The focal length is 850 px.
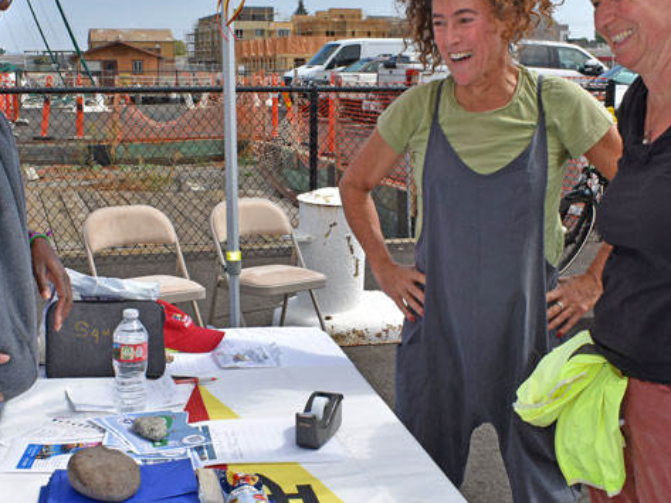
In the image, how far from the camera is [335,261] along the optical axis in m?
5.33

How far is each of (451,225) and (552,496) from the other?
73cm

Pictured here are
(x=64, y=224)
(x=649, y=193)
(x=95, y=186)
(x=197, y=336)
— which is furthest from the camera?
(x=95, y=186)

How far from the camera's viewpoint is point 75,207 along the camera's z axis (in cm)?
1012

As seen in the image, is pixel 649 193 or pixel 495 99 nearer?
pixel 649 193

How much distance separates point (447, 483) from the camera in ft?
5.87

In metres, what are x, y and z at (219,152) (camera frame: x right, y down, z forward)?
(-1.89, -1.61, 13.73)

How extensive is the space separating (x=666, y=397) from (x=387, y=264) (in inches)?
40.8

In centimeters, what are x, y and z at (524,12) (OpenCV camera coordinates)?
(49, -62, 222)

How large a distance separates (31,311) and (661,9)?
1413 millimetres

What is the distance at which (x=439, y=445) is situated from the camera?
2.34 meters

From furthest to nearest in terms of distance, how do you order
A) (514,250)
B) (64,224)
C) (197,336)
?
(64,224) > (197,336) > (514,250)

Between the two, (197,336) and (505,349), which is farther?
(197,336)

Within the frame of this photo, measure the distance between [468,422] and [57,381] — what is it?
115 centimetres

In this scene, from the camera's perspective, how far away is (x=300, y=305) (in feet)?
17.8

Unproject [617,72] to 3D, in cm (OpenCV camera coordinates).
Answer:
(538, -341, 1640)

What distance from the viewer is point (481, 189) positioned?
2164mm

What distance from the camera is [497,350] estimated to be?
220 centimetres

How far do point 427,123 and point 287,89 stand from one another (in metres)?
5.07

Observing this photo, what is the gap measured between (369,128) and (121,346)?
27.3 feet

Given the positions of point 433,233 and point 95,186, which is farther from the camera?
point 95,186

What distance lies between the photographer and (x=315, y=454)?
192 centimetres

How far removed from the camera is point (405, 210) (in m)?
8.94
